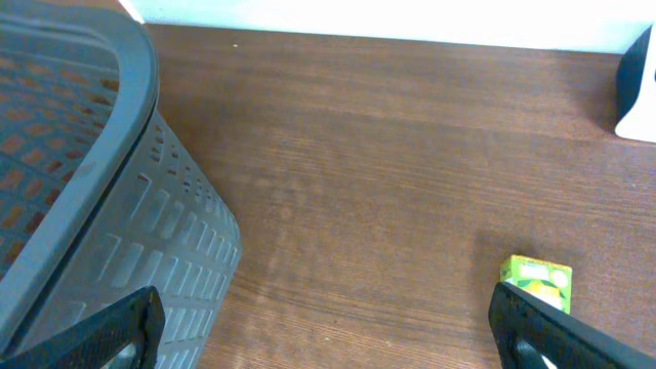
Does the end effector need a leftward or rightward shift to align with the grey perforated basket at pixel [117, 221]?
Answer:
Confirmed: left.
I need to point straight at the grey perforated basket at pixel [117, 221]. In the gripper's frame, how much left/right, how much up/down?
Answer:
The alignment correction needed for the grey perforated basket at pixel [117, 221] in the gripper's own frame is 4.3 in to the left and 0.8 in down.
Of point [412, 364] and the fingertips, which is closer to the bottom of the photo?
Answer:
Point [412, 364] is closer to the bottom edge than the fingertips.
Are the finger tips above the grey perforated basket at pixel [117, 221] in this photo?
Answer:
No.
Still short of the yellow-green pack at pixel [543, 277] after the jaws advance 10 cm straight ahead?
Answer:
yes
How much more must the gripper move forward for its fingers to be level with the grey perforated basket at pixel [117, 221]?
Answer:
The grey perforated basket at pixel [117, 221] is 3.0 in ahead.
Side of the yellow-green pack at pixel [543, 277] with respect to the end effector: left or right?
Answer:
Going by the photo, right.
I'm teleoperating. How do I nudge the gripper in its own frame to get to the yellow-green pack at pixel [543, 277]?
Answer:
Measured from the fingertips in gripper coordinates, the yellow-green pack at pixel [543, 277] lies 8.2 in to the right, 5.8 in down and 7.0 in forward.
